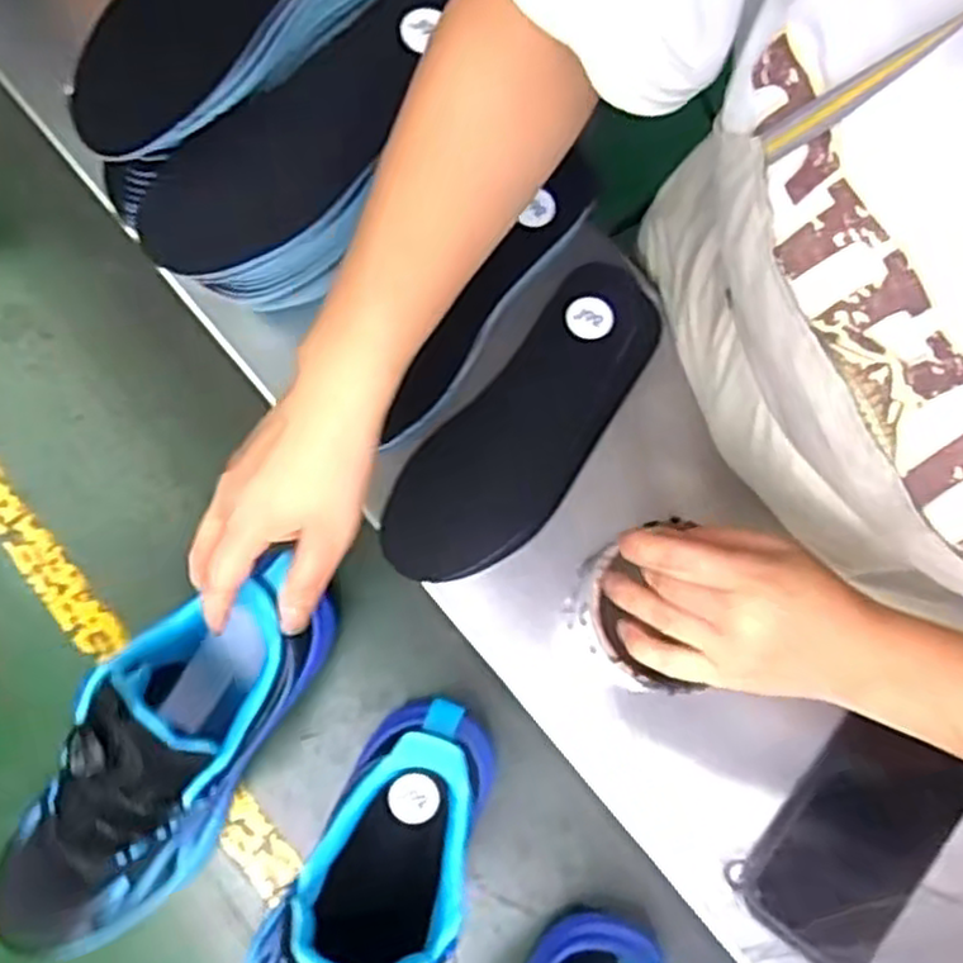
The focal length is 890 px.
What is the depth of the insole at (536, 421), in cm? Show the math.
Edges: (645, 292), (399, 573)
Actual size ~ 23.0 cm
Size in the image = sqrt((645 - 399)**2 + (573 - 292)**2) = 373 px
Distance = focal length * actual size / size in the image = 890 * 23.0 / 373 = 54.9 cm
